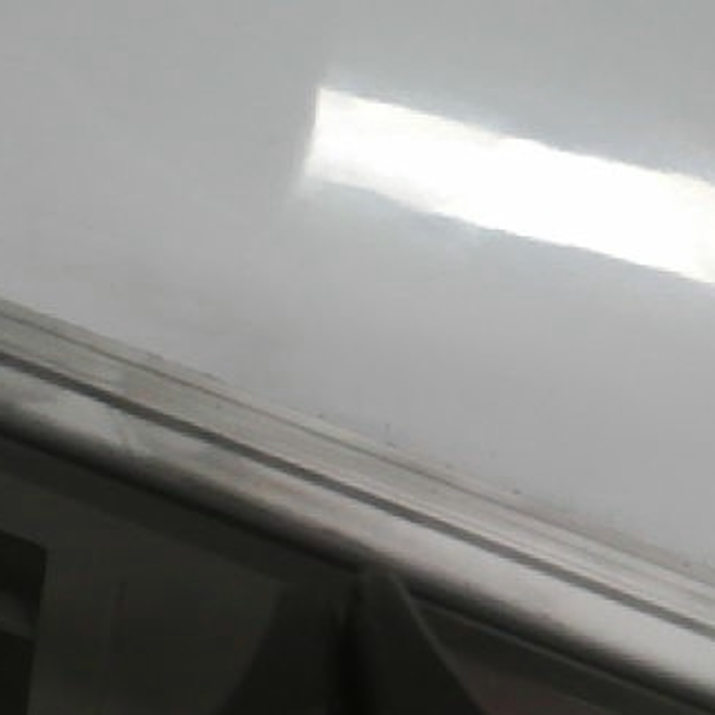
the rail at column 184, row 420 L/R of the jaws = left
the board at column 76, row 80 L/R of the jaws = left
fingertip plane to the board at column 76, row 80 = 11.6 cm
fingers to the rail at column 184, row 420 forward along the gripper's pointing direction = 7.6 cm
